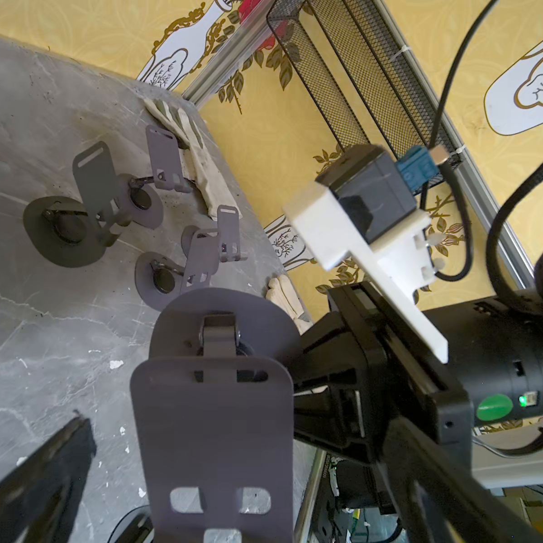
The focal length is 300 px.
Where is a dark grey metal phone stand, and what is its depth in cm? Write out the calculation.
Position in the image: (212, 383)
Endpoints: (134, 415), (292, 415)
Size in the image = 292 - 134 = 158 px
Real size ≈ 5.9 cm
Distance = focal length * real size / size in the image = 300 * 5.9 / 158 = 11.2 cm
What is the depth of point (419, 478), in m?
0.08
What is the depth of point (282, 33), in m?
0.65
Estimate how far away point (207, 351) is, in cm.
13.2
